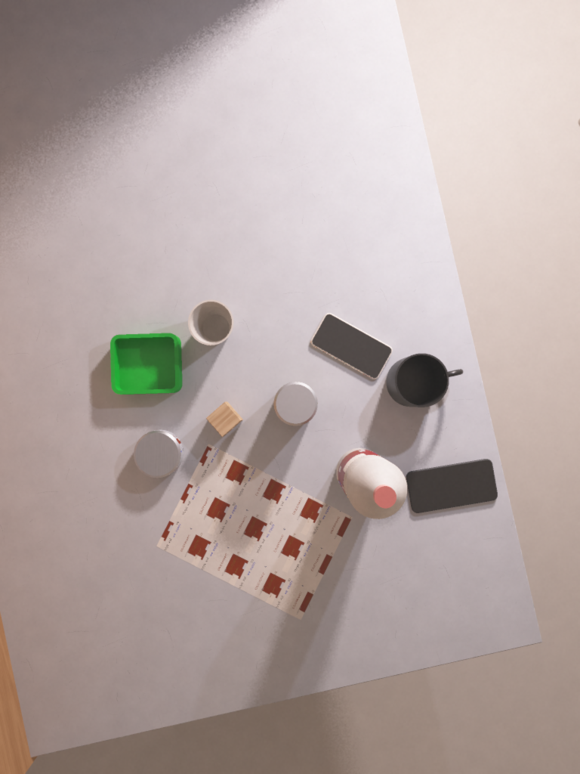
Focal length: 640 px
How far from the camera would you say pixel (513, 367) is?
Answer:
181.8 centimeters
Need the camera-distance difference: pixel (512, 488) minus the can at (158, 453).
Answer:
66.9 centimeters
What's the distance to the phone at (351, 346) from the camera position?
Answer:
117.2 centimeters
